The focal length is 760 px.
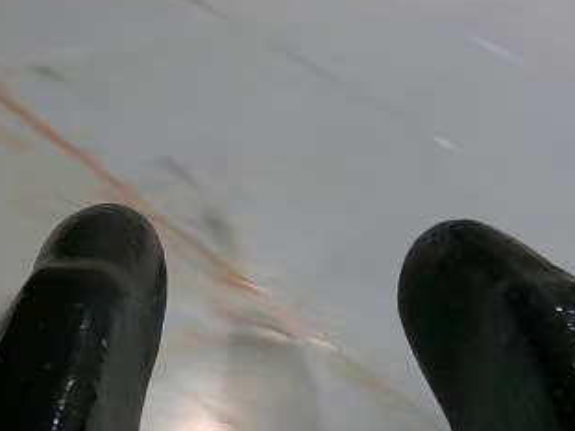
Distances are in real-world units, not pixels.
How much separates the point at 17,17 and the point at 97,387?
8.78 inches

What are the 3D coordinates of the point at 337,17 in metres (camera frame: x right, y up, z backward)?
(0.023, 0.091, -0.339)

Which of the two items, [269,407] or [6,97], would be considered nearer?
[269,407]

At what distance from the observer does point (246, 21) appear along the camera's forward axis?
0.308m

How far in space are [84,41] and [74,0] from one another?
33 mm

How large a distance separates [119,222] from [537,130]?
240 millimetres

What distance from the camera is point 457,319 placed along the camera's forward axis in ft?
0.299

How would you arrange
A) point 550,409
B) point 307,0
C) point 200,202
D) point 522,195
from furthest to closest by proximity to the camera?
point 307,0, point 522,195, point 200,202, point 550,409

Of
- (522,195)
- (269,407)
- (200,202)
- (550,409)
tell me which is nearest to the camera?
(550,409)

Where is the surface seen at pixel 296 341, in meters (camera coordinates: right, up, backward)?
(0.002, -0.029, -0.174)

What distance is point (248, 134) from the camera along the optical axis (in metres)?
0.238

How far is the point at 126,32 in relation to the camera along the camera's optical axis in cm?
27.0

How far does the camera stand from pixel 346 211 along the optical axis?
0.220 m

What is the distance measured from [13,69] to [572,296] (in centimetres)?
19.8

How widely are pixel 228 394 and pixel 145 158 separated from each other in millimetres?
82

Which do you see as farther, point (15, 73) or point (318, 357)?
point (15, 73)

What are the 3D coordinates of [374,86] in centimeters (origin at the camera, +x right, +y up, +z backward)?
(3.4, 5.1, -29.3)

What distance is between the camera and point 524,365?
73 mm

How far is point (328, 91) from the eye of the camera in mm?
277

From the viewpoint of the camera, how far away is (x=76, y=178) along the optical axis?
197 mm

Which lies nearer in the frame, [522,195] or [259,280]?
[259,280]

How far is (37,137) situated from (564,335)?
168 millimetres

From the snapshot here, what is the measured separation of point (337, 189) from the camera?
0.227 m
